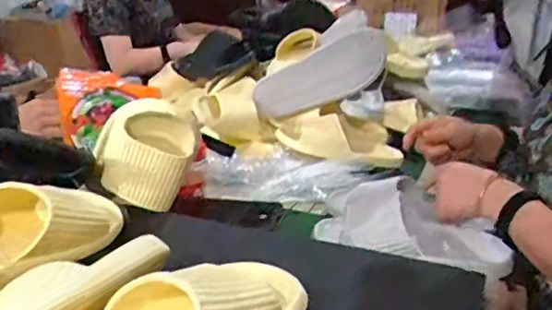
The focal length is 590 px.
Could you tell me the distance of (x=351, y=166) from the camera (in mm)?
1180

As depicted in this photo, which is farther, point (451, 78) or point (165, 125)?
point (451, 78)

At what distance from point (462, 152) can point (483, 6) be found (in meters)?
1.464

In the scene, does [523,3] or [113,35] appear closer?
[523,3]

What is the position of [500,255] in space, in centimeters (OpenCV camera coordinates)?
(30.3, 13.5, 79.1)

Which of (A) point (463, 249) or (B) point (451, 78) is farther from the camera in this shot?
(B) point (451, 78)

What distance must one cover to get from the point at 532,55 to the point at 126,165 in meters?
1.797

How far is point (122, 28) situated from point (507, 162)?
161.0cm

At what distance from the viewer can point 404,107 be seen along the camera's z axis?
5.050ft

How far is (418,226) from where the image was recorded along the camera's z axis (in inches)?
33.87

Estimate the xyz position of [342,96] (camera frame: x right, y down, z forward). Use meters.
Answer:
(0.143, -0.127, 1.275)

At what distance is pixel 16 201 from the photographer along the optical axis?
1.921 ft

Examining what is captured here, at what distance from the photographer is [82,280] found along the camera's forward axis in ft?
1.400

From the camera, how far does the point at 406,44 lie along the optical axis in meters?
2.175

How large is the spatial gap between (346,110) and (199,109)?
32.3 cm

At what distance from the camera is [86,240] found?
0.547 meters

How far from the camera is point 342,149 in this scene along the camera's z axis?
1.192 m

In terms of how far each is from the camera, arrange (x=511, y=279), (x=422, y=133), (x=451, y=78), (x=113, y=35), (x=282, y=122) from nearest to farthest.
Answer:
(x=511, y=279), (x=422, y=133), (x=282, y=122), (x=113, y=35), (x=451, y=78)

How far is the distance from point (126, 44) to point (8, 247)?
5.845 ft

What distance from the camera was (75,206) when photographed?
55.8 cm

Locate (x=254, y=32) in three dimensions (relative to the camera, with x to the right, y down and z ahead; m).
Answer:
(-0.058, -0.329, 1.581)

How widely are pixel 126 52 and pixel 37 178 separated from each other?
5.194 ft

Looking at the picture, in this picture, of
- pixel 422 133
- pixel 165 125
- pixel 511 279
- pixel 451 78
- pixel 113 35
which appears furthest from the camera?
pixel 451 78
